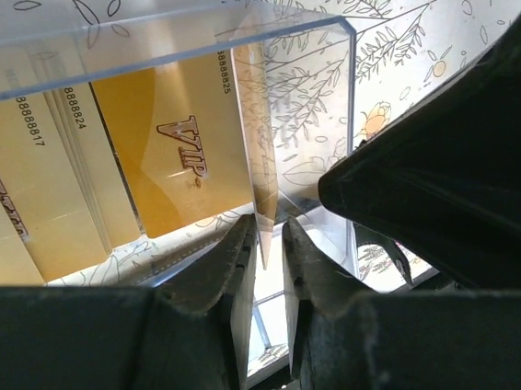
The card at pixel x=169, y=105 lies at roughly 14.8 centimetres from the camera.
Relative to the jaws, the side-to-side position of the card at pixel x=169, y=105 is 3.7 centimetres to the left.
